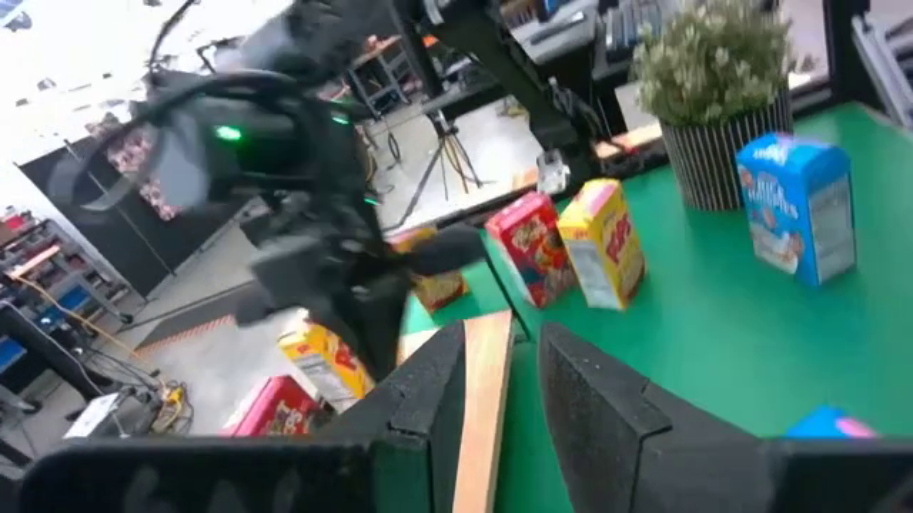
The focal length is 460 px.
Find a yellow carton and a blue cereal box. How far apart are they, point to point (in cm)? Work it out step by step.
Yellow carton: at (601, 240), depth ~ 46.0 cm
Blue cereal box: at (793, 170), depth ~ 36.1 cm
Offset in the image plane ~ 13.3 cm
Depth offset = 46.0 - 36.1 = 9.9 cm
Distance = sqrt(offset in the image plane**2 + depth offset**2) = sqrt(13.3**2 + 9.9**2) = 16.6 cm
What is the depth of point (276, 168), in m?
0.291
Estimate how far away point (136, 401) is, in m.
3.071
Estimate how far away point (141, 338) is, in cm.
416.2
